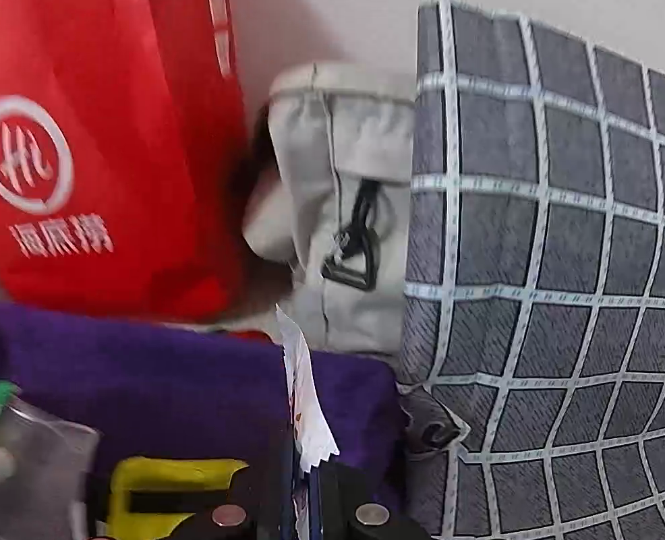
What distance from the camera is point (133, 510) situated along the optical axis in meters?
0.145

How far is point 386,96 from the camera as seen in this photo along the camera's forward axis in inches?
7.76

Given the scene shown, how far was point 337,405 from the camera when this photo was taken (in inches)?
8.41

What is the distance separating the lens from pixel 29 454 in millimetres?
189

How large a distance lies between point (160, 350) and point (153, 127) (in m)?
0.138

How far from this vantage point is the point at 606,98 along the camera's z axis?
0.507ft

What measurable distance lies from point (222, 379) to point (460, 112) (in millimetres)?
195

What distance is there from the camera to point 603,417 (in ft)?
0.609

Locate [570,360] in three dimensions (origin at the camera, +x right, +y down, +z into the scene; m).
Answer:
(0.115, 0.039, 0.173)

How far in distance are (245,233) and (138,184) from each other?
0.258ft

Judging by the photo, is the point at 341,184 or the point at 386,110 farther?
the point at 341,184

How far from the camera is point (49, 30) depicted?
0.158 meters

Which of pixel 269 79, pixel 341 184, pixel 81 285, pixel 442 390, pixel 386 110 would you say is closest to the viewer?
pixel 442 390

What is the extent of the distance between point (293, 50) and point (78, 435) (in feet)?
1.013

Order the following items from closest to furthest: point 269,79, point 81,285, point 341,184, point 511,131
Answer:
point 511,131
point 341,184
point 81,285
point 269,79

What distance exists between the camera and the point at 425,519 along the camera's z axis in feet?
0.491

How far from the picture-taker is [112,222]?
0.774 ft

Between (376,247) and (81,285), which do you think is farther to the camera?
(81,285)

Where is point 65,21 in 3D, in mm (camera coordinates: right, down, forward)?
(-133, -138, 156)

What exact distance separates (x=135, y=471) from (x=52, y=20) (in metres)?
0.236

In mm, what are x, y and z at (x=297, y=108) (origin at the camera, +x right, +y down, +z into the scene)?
(-18, -89, 215)

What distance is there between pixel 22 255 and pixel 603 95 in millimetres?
390

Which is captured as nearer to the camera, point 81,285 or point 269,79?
point 81,285
